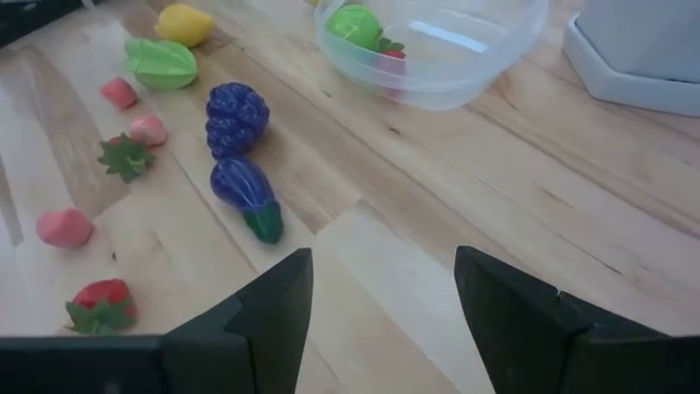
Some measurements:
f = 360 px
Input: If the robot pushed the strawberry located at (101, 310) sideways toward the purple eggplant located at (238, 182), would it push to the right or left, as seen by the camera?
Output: right
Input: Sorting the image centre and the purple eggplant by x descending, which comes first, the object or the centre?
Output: the centre
